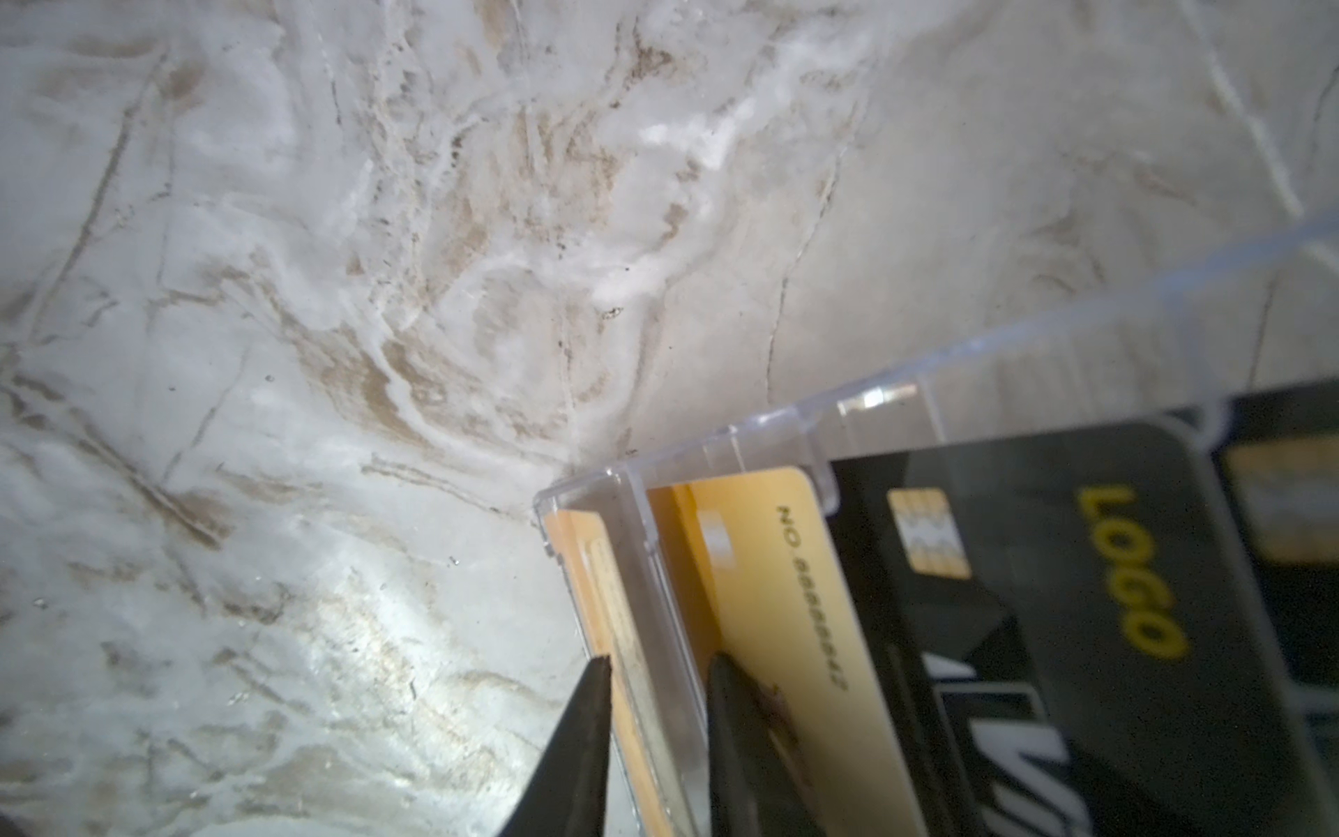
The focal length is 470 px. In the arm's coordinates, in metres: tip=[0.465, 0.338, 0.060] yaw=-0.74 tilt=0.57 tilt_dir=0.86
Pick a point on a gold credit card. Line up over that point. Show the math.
Gold credit card: at (746, 545)
Spot straight below the gripper: (665, 624)
Gap right in the picture ~ 0.014 m
Gap up in the picture ~ 0.029 m
Picture right, in the arm's axes = (cos(yaw), sin(yaw)) = (cos(-0.74), sin(-0.74)) = (0.738, -0.674)
Picture up, in the arm's axes = (-sin(yaw), cos(yaw)) = (0.674, 0.738)
Move = gap right * picture right + gap up * picture up = 0.014 * (0.738, -0.674) + 0.029 * (0.674, 0.738) = (0.030, 0.012) m
New position = tip + move = (0.465, 0.338) + (0.030, 0.012) = (0.495, 0.350) m
Length of the move = sqrt(0.030**2 + 0.012**2) = 0.032 m
Already lined up (within 0.02 m)? 0.032 >= 0.02, so no
